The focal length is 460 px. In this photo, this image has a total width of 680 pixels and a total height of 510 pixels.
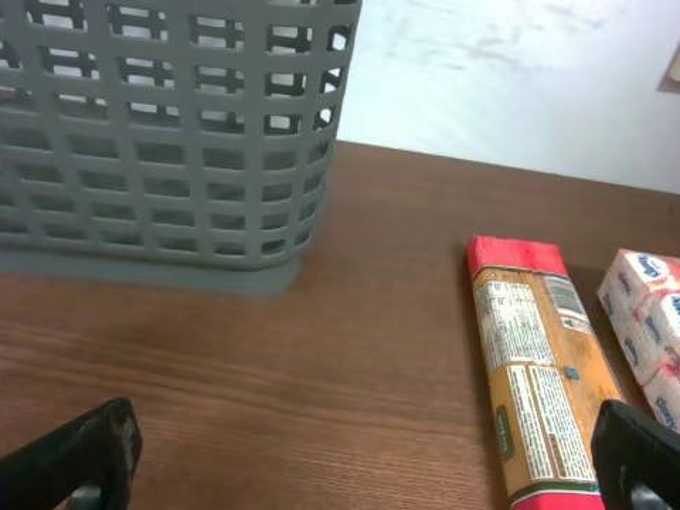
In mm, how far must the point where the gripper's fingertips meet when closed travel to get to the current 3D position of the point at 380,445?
187

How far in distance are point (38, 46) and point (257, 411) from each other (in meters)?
0.22

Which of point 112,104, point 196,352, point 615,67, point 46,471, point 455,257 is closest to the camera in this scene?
point 46,471

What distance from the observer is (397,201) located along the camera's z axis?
0.49 metres

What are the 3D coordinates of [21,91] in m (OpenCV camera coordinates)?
(-0.166, -0.086, 0.249)

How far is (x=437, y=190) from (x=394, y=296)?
0.20 m

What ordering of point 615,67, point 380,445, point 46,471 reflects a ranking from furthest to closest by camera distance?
point 615,67
point 380,445
point 46,471

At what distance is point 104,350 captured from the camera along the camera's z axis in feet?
0.99

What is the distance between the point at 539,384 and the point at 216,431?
0.19 m

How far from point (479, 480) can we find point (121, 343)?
23.7 cm

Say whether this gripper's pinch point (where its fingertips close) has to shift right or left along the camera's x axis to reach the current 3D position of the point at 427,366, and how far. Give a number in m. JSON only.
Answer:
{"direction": "right", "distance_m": 0.055}

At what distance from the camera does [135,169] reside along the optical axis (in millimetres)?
269

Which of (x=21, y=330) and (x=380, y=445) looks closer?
(x=380, y=445)

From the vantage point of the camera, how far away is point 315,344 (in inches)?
12.67

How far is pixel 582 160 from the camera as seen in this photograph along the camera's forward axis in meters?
0.59

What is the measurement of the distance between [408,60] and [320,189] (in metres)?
0.31

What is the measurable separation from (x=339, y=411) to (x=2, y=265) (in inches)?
10.46

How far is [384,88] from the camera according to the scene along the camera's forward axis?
1.848ft

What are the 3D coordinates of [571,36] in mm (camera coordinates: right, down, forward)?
(263, -248, 501)

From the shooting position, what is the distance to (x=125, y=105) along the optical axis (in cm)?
24.7

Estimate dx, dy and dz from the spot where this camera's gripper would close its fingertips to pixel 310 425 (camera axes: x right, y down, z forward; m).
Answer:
(-0.022, 0.066, 0.176)

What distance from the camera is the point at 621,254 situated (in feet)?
1.17

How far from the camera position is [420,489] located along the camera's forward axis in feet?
0.81

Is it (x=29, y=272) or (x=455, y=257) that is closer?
(x=29, y=272)

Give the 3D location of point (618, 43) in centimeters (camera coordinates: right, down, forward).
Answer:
(31.7, -24.1, 50.0)

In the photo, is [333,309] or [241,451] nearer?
[241,451]

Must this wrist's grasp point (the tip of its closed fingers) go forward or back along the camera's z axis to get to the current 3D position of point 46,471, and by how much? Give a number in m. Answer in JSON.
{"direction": "back", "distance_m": 0.024}
